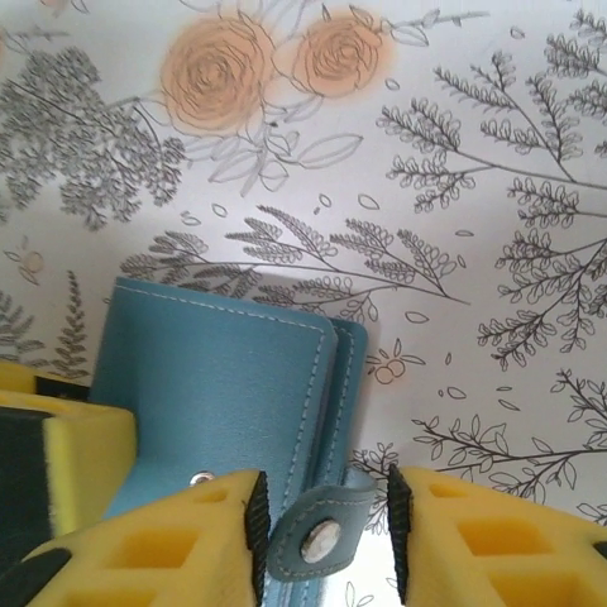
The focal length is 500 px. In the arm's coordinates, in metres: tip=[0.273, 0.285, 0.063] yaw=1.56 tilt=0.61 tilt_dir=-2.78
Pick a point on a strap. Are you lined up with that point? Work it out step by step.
Strap: pixel (316, 534)
Spot straight below the gripper: (370, 448)
Offset right in the picture: about -0.008 m
Offset up in the picture: about -0.015 m
Picture right, in the arm's axes = (cos(yaw), sin(yaw)) = (cos(1.56), sin(1.56)) = (0.011, 1.000)
Picture up, in the arm's axes = (-sin(yaw), cos(yaw)) = (-1.000, 0.011)
Move = offset right * picture right + offset up * picture up = -0.008 * (0.011, 1.000) + (-0.015) * (-1.000, 0.011) = (0.015, -0.008) m
Target = tip + move = (0.273, 0.285) + (0.015, -0.008) = (0.288, 0.277) m
Distance to move = sqrt(0.015^2 + (-0.008)^2) = 0.017 m
Lined up (within 0.02 m)? 0.017 < 0.02, so yes
